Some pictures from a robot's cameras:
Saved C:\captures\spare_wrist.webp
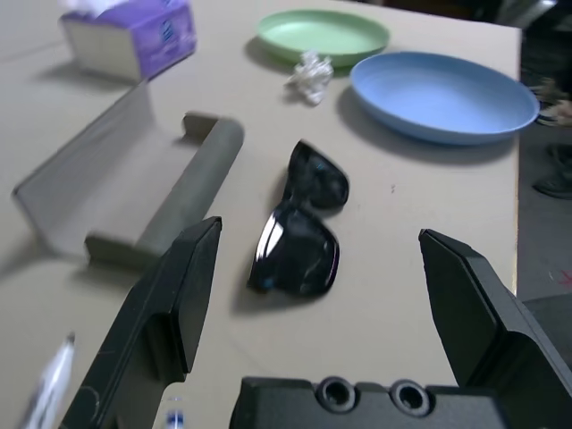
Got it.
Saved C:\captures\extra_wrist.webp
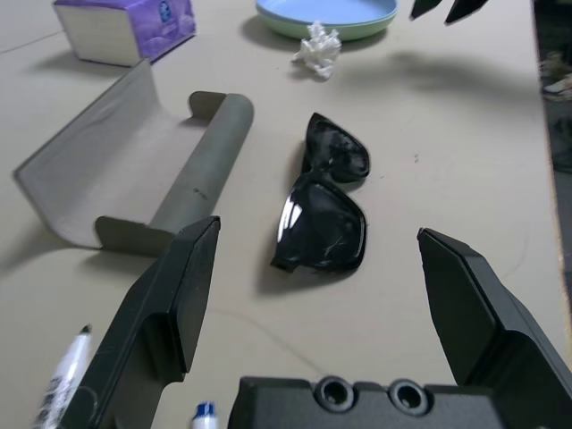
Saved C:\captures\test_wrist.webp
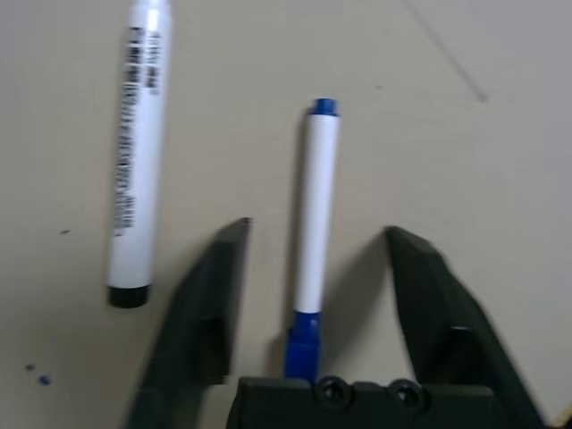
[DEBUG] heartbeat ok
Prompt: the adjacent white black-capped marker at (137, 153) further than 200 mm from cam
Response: no

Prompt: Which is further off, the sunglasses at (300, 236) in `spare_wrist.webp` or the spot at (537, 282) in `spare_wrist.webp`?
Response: spot at (537, 282) in `spare_wrist.webp`

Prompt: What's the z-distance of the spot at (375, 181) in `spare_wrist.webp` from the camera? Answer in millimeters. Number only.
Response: 297

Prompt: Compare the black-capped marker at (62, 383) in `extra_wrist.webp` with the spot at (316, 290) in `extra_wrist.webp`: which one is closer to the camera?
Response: black-capped marker at (62, 383) in `extra_wrist.webp`

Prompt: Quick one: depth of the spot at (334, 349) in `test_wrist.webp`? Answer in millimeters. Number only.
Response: 128

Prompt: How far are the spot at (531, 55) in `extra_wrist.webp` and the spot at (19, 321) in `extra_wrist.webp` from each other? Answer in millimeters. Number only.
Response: 546

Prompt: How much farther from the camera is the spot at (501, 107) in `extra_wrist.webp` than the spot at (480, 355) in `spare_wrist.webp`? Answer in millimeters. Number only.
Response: 251

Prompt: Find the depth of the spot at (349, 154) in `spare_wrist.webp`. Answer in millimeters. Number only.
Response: 327

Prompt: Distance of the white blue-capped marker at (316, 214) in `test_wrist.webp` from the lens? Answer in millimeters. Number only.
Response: 118

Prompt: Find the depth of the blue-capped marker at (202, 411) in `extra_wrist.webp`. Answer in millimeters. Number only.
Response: 142

